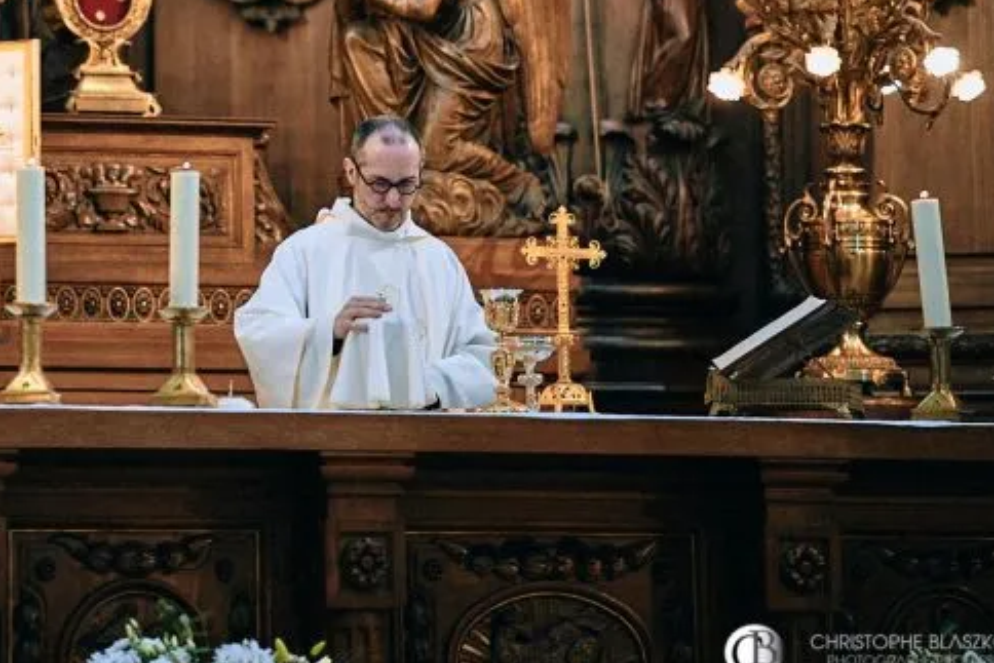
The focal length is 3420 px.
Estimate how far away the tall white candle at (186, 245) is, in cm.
796.9
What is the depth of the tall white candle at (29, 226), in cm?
782.0
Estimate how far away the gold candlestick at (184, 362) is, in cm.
790.2
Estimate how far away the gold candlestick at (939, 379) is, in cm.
879.7
